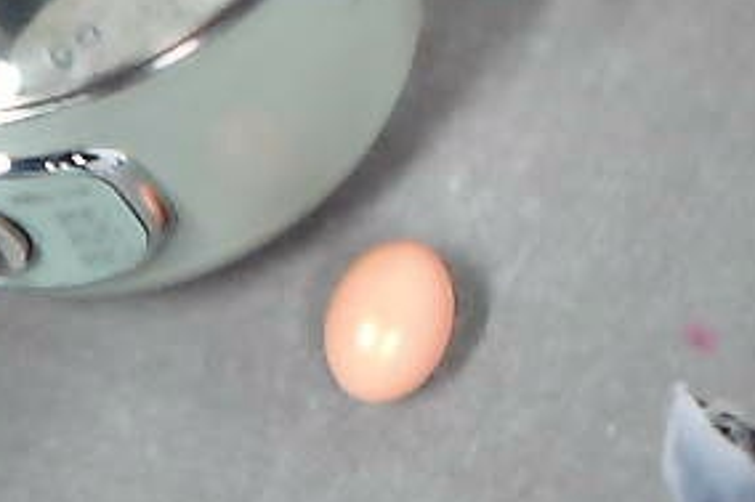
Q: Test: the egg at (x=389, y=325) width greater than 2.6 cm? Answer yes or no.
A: yes
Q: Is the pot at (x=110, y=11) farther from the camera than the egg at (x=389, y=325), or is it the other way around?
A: the pot
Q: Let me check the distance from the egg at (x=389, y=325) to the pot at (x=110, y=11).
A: 19.9 cm
